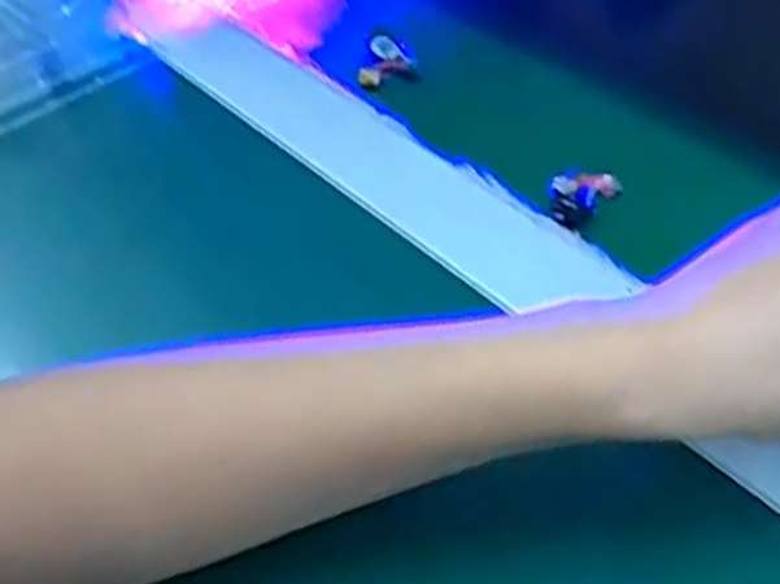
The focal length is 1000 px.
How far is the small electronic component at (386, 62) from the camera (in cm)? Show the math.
Opposite edges: (378, 33), (377, 88)
Real span ~ 2.6 cm
Span in the image = sqrt((378 - 377)**2 + (88 - 33)**2) = 55 px
Distance from the camera = focal length * real span / span in the image = 1000 * 2.6 / 55 = 47.3 cm
